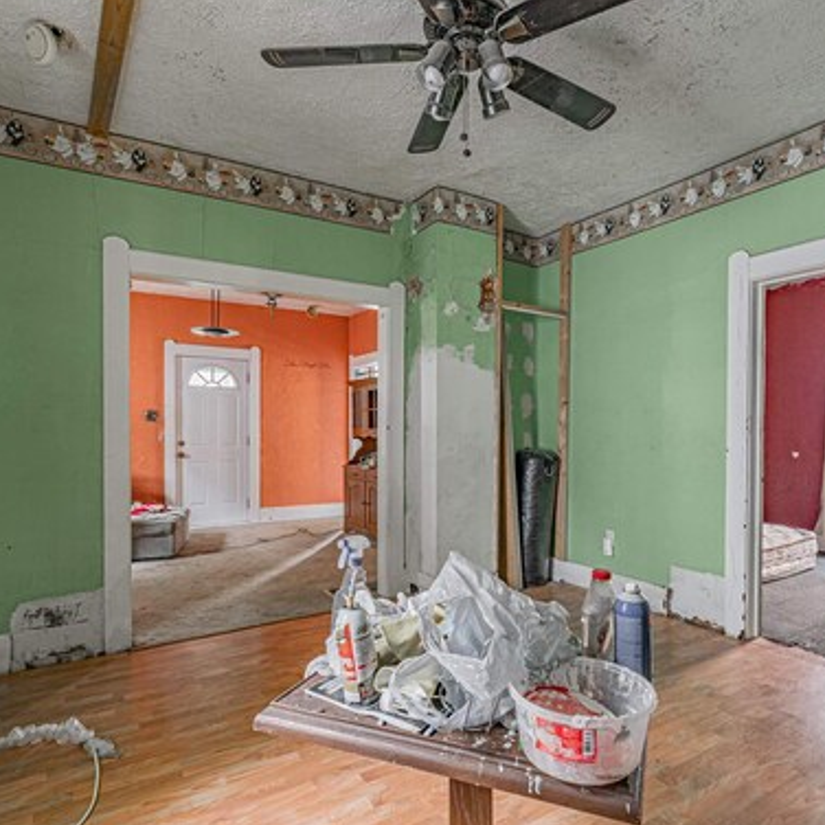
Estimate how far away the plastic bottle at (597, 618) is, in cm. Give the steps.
Edges: (601, 568), (592, 657)
Real span ≈ 20.0 cm
Apparent span = √((601 - 592)² + (657 - 568)²) = 89 px
Focal length ≈ 550 px
Distance from the camera = focal length · real span / apparent span = 550 · 20.0 / 89 = 123.6 cm
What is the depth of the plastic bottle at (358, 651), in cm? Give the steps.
Edges: (350, 598), (361, 704)
Real span ≈ 20.0 cm
Apparent span = √((361 - 350)² + (704 - 598)²) = 107 px
Distance from the camera = focal length · real span / apparent span = 550 · 20.0 / 107 = 102.8 cm
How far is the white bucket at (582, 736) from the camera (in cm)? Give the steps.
Edges: (511, 700), (657, 700)
Real span ≈ 21.7 cm
Apparent span = 657 - 511 = 146 px
Distance from the camera = focal length · real span / apparent span = 550 · 21.7 / 146 = 81.7 cm
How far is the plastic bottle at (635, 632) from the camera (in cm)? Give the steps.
Edges: (633, 582), (633, 671)
Real span ≈ 18.3 cm
Apparent span = 671 - 582 = 89 px
Distance from the camera = focal length · real span / apparent span = 550 · 18.3 / 89 = 113.1 cm
